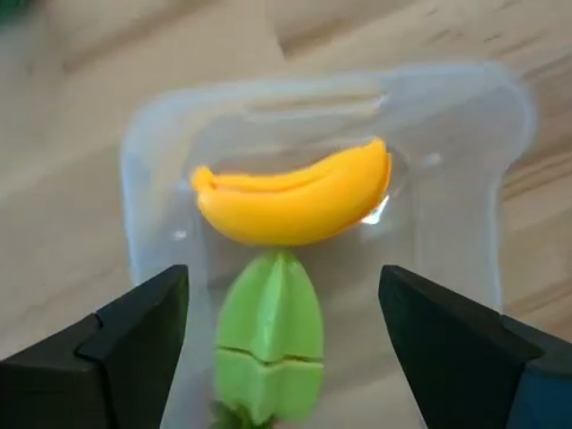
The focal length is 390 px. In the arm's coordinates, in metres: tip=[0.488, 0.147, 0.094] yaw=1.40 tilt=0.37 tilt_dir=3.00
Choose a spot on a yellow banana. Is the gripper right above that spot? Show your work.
Yellow banana: at (291, 203)
Where the gripper would land: (282, 263)
Offset right in the picture ~ 0.003 m
Offset up in the picture ~ 0.027 m
Picture right, in the arm's axes = (cos(yaw), sin(yaw)) = (cos(1.40), sin(1.40)) = (0.170, 0.985)
Picture up, in the arm's axes = (-sin(yaw), cos(yaw)) = (-0.985, 0.170)
Move = offset right * picture right + offset up * picture up = 0.003 * (0.170, 0.985) + 0.027 * (-0.985, 0.170) = (-0.026, 0.008) m
Goal = tip + move = (0.488, 0.147) + (-0.026, 0.008) = (0.462, 0.155) m
Distance to move = sqrt((-0.026)**2 + 0.008**2) = 0.027 m
Lined up (within 0.02 m)? 0.027 >= 0.02, so no
